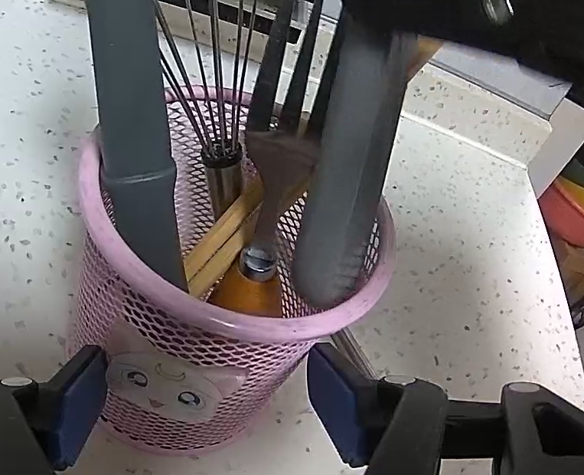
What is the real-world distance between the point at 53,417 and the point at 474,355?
0.229 metres

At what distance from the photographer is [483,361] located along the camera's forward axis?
0.278 m

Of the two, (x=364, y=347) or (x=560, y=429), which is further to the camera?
(x=364, y=347)

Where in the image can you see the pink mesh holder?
(233, 322)

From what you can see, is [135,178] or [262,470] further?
[262,470]

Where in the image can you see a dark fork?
(281,158)

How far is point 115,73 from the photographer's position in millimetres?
109

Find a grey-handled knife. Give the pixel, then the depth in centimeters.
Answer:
(126,76), 11.0 centimeters

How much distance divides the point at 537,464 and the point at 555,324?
282 millimetres

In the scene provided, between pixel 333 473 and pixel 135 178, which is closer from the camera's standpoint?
pixel 135 178

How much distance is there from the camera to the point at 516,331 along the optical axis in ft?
0.995

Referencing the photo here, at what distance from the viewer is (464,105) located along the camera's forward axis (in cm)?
39.6

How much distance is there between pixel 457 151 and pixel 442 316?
0.522ft

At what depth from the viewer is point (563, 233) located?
127.8 cm

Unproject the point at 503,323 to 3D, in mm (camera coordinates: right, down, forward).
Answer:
(119, 48, 303)

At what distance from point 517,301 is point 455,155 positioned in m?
0.123

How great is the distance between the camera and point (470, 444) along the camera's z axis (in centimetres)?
9.6

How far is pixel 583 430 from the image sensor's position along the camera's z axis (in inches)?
3.24

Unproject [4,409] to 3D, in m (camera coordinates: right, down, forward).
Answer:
(-0.047, 0.029, 0.083)

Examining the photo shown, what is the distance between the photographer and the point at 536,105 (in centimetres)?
40.6
